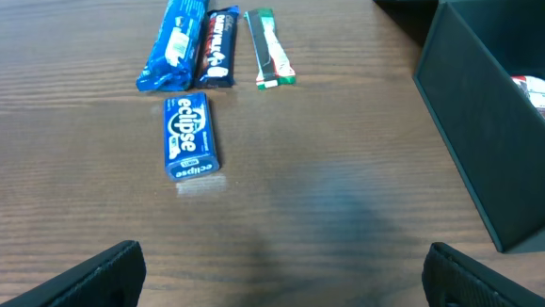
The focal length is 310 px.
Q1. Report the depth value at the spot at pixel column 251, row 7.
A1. ~40.7 cm

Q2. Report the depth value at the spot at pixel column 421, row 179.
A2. ~23.4 cm

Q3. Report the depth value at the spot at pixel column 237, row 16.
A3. ~37.5 cm

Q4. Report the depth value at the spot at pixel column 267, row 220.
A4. ~22.4 cm

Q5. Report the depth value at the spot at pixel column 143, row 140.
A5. ~27.9 cm

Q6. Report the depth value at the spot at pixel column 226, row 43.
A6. ~33.1 cm

